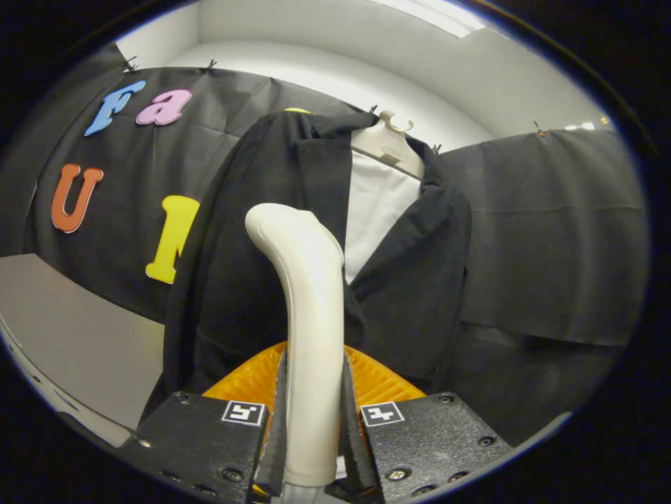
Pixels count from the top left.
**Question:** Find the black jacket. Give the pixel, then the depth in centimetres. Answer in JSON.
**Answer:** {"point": [236, 269], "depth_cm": 20.5}

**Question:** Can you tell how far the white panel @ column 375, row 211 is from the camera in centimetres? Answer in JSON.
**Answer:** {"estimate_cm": 27.9}

